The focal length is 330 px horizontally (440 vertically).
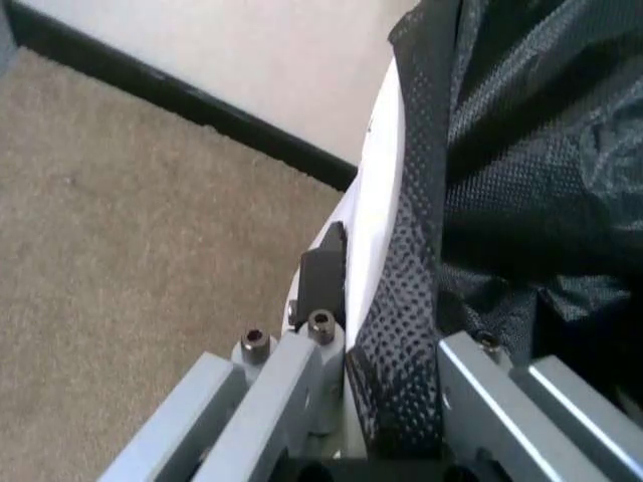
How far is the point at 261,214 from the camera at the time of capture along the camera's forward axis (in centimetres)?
51.8

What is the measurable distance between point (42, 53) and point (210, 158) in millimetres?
252

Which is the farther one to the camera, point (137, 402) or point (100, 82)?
point (100, 82)

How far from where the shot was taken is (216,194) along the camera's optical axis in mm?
498

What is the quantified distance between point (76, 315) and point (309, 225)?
1.081ft

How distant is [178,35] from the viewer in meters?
0.433

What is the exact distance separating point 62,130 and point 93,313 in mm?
207

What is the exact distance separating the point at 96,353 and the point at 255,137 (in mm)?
317

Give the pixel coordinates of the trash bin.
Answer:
(377, 201)

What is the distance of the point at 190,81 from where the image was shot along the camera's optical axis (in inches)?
18.92

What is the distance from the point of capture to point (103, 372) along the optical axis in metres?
0.364

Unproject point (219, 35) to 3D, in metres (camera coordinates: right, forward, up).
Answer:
(-0.132, 0.426, 0.207)

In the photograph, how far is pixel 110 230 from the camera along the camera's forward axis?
421 mm

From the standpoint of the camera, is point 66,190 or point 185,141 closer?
point 66,190

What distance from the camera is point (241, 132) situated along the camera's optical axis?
528mm

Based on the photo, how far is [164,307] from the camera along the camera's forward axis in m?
0.415

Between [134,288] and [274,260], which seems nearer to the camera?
[134,288]

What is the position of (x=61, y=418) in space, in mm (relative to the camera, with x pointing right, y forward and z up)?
(-268, 335, -135)
